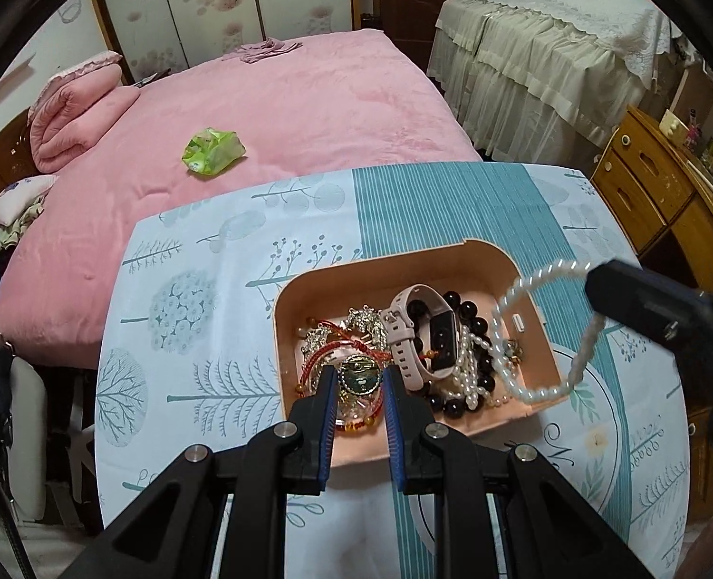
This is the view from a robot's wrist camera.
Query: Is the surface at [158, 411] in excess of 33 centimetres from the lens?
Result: no
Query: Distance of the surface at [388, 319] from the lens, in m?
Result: 0.185 metres
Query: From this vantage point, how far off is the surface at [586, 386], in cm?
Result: 18.8 centimetres
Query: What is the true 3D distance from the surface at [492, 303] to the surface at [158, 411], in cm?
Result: 30.6 centimetres
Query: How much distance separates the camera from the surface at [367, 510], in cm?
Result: 16.0 centimetres
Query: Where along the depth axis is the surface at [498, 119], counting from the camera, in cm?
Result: 106.4 centimetres
